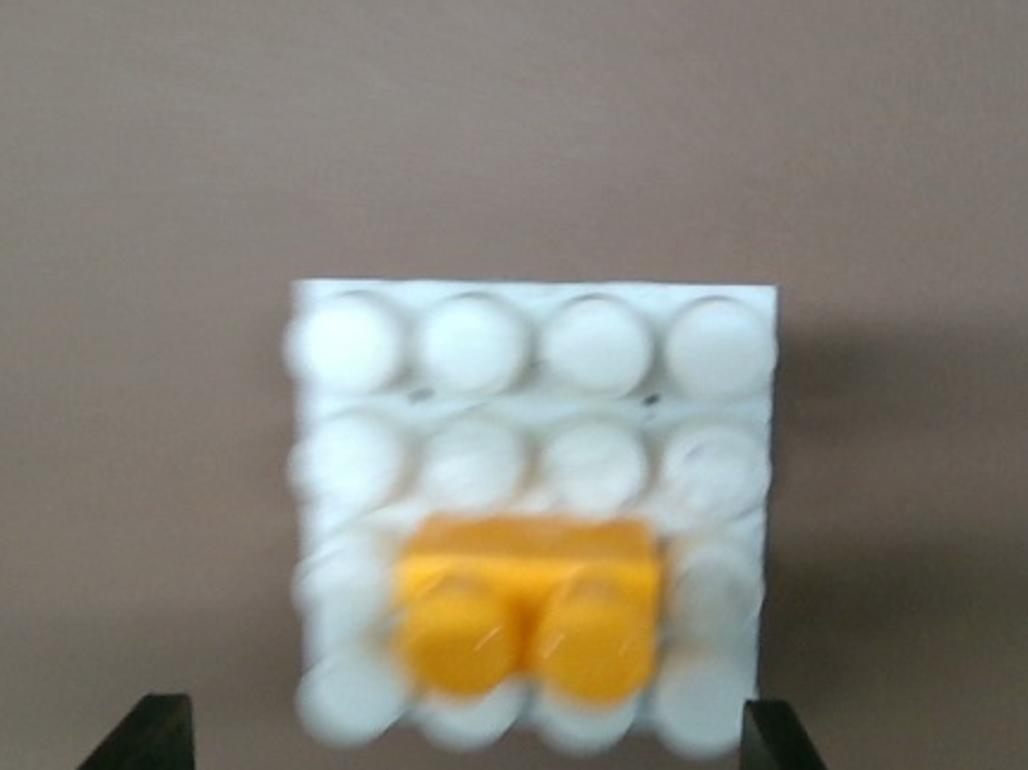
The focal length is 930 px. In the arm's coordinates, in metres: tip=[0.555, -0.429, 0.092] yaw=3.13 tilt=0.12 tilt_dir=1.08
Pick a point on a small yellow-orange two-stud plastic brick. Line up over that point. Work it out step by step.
Small yellow-orange two-stud plastic brick: pixel (528, 605)
Spot straight below the gripper: (496, 595)
Gap right in the image ≈ 0.007 m
Gap up in the image ≈ -0.005 m
Image right, in the arm's axes = (cos(yaw), sin(yaw)) = (cos(3.13), sin(3.13)) = (-1.000, 0.012)
Image up, in the arm's axes = (-sin(yaw), cos(yaw)) = (-0.012, -1.000)
Move = gap right · image right + gap up · image up = 0.007 · (-1.000, 0.012) + (-0.005) · (-0.012, -1.000) = (-0.007, 0.005) m
Target = tip + move = (0.555, -0.429) + (-0.007, 0.005) = (0.548, -0.424) m
Distance to move = √((-0.007)² + 0.005²) = 0.009 m
Already lined up (within 0.02 m)? 0.009 < 0.02, so yes
